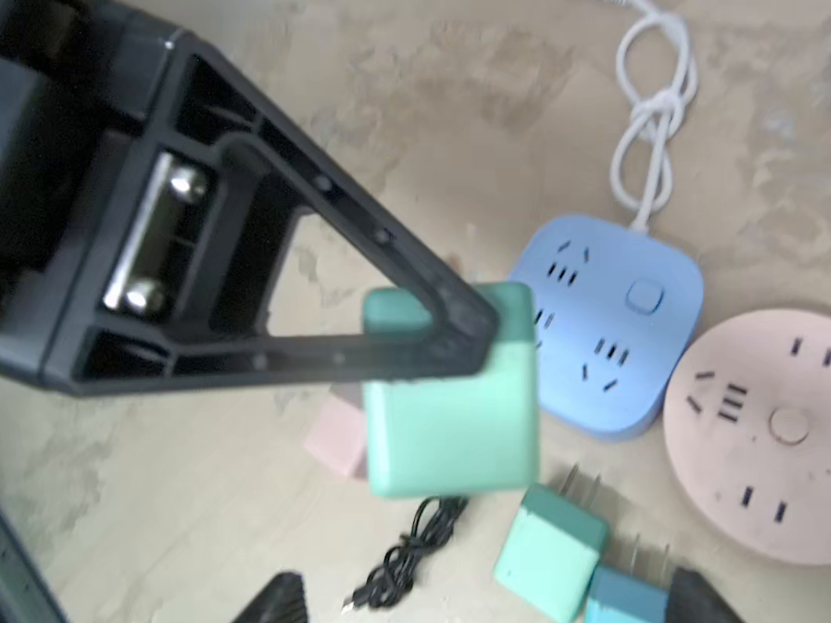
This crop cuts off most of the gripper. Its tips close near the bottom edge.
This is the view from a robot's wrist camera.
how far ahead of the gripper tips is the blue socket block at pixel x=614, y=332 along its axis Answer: Approx. 0.164 m
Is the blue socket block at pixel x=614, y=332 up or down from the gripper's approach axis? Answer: Down
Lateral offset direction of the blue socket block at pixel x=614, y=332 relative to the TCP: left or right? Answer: Right
